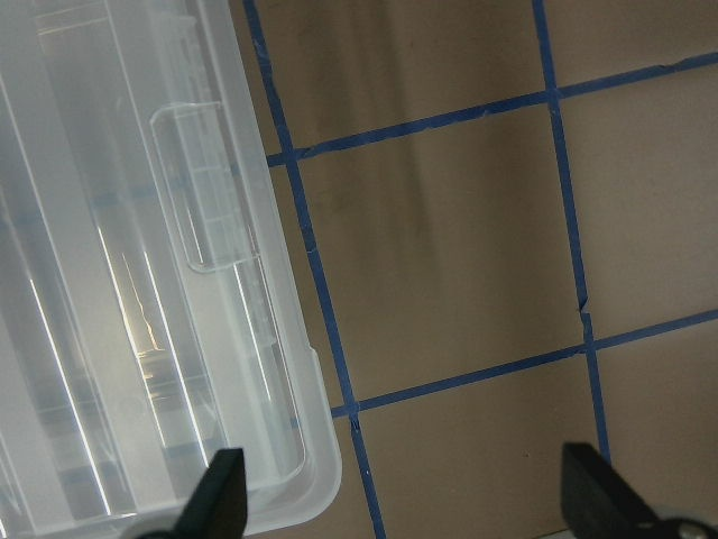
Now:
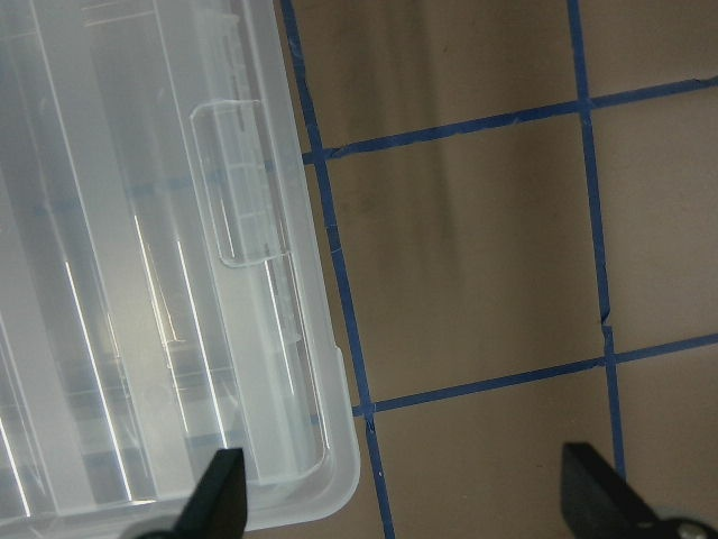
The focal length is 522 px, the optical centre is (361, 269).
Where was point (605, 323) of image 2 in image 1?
[583, 311]
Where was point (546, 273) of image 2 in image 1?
[523, 264]
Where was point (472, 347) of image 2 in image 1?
[452, 342]
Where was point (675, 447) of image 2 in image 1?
[658, 431]
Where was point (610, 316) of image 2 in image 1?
[588, 303]
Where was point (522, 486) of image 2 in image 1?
[508, 478]
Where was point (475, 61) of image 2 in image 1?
[441, 54]
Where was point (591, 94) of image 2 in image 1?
[559, 84]
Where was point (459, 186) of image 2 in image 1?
[431, 181]
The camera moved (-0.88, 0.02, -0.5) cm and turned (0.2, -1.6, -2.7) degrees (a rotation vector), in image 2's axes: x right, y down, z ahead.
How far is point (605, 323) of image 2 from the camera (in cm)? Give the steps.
In image 1: (583, 311)
Lens distortion: small
Corrected for the turn = (583, 311) rotated by (-0.2, 1.6, 2.7) degrees = (598, 324)
Shift in x = 598 - 605 = -7 px, too small to triangulate
Estimated depth ~ 49.4 cm
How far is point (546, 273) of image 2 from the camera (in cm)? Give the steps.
In image 1: (523, 264)
Lens distortion: small
Corrected for the turn = (523, 264) rotated by (-0.2, 1.6, 2.7) degrees = (539, 274)
Shift in x = 539 - 546 = -7 px, too small to triangulate
Estimated depth ~ 48.2 cm
